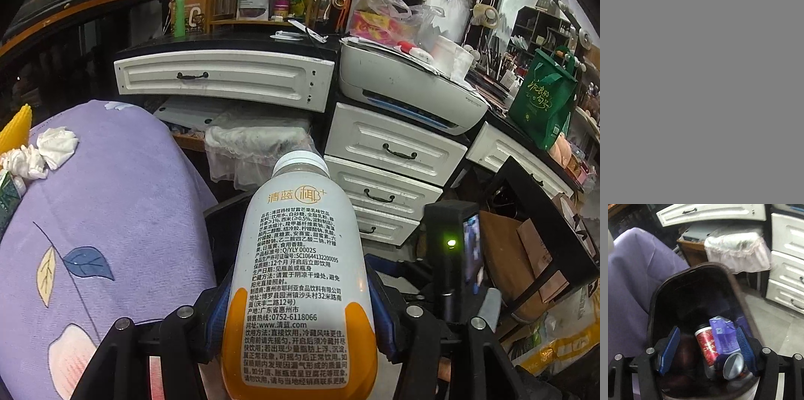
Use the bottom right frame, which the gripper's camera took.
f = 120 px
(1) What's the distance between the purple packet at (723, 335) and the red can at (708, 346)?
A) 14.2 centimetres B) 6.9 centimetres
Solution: B
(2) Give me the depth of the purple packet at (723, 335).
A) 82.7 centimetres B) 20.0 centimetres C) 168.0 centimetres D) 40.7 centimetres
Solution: D
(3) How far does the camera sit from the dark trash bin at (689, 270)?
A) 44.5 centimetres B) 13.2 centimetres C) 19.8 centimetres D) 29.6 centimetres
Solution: D
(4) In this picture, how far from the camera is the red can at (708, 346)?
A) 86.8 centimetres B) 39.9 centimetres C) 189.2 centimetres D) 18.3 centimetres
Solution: B
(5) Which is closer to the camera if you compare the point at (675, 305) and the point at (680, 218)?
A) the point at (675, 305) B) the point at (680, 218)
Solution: A
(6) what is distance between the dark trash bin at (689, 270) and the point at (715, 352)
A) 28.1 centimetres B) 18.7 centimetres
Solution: A
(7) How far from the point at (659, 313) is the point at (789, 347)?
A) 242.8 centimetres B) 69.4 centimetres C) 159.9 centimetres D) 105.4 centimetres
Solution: B
